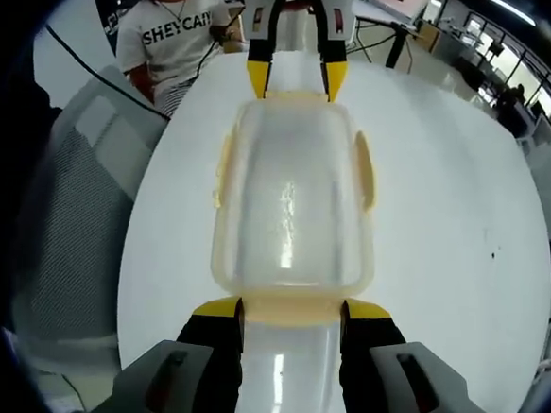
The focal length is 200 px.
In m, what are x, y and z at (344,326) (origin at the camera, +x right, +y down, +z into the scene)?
(0.033, 0.058, 0.081)

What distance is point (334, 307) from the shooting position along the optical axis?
0.353 ft

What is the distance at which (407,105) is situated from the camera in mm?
310

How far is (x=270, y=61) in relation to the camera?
5.74 inches

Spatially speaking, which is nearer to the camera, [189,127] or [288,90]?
[189,127]

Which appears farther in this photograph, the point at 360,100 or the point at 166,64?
the point at 166,64

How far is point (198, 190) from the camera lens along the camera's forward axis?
24.1 cm

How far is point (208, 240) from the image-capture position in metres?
0.215

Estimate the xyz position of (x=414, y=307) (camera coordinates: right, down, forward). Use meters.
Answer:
(0.162, 0.119, 0.172)

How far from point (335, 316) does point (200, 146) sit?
269 millimetres

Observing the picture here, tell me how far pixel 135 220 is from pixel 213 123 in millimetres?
187

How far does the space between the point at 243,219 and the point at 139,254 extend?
160 mm

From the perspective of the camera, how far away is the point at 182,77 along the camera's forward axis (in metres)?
0.566

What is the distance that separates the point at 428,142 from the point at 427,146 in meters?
0.013

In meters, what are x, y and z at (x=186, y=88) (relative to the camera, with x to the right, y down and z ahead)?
(-0.326, -0.427, 0.583)

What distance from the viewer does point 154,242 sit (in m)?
0.216

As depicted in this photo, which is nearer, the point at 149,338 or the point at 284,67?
the point at 149,338

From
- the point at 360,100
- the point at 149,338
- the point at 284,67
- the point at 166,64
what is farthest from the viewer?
the point at 166,64

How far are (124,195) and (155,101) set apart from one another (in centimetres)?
56.3

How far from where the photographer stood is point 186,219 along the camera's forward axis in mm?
226

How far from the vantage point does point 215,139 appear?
10.79 inches

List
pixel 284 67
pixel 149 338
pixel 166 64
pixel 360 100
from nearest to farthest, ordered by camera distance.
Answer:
pixel 149 338 < pixel 360 100 < pixel 284 67 < pixel 166 64

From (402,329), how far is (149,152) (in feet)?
1.458
